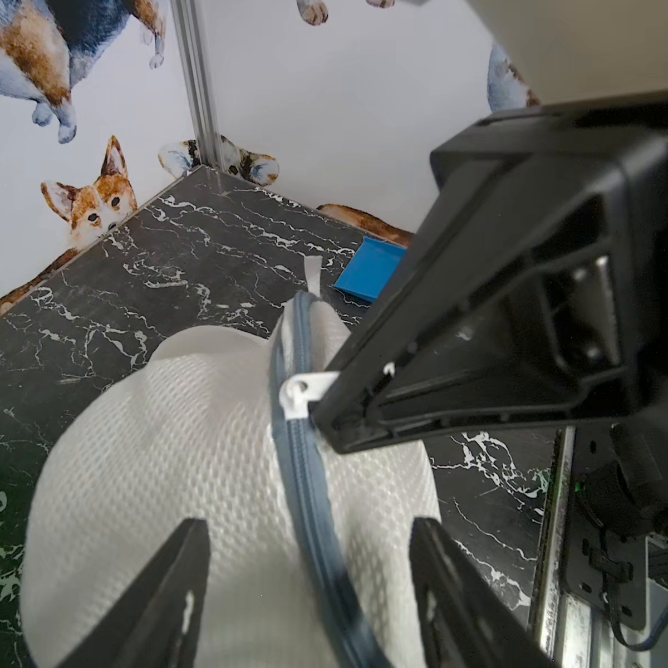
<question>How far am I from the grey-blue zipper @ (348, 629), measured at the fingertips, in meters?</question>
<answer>0.027 m, roughly.</answer>
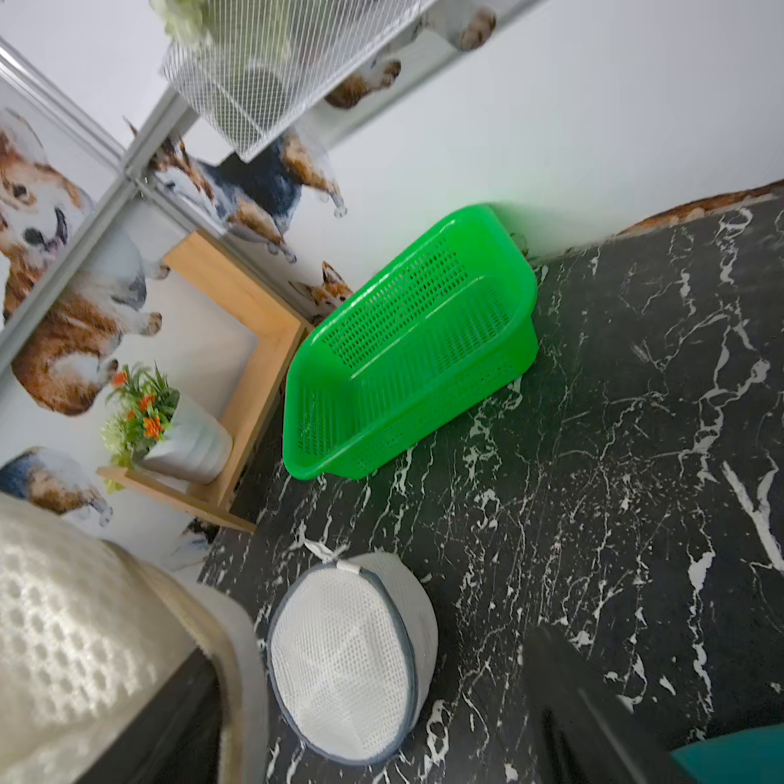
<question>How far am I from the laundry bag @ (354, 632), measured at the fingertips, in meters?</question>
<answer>0.331 m, roughly.</answer>
